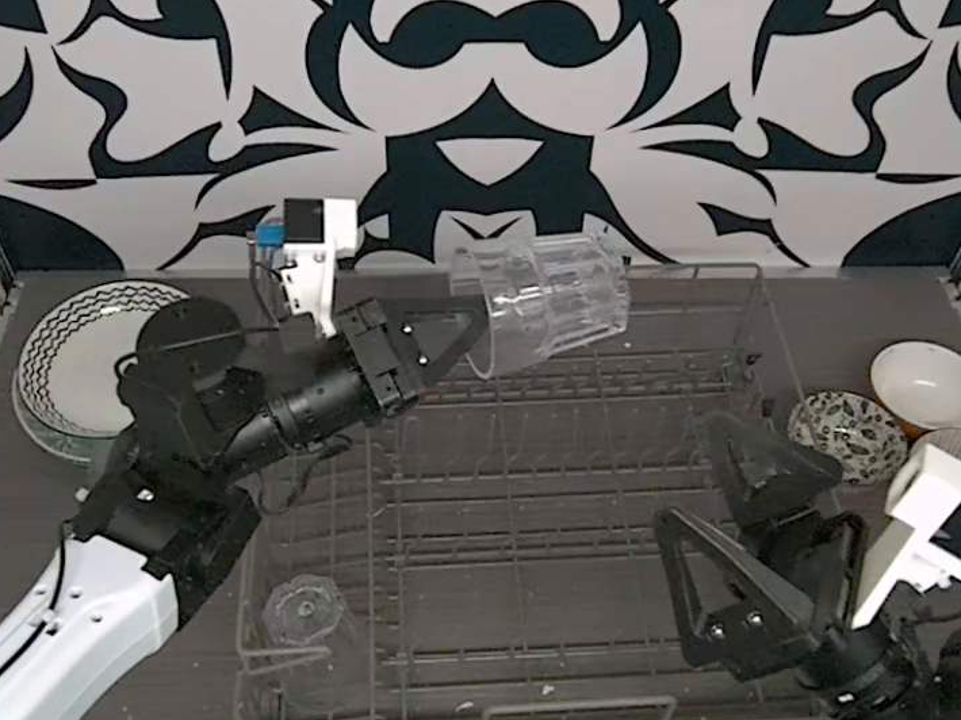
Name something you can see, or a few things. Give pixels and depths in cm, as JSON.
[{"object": "white orange small bowl", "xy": [915, 379], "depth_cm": 109.0}]
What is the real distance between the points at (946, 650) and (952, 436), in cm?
55.0
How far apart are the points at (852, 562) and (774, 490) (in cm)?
5.9
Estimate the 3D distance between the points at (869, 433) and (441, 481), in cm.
44.6
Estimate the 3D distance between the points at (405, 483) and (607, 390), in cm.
23.3
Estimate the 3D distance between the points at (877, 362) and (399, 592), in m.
0.563
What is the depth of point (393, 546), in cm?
95.9
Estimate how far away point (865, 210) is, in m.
1.212
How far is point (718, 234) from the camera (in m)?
1.235
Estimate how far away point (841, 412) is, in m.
1.063
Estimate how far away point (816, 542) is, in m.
0.566
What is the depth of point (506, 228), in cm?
122.3
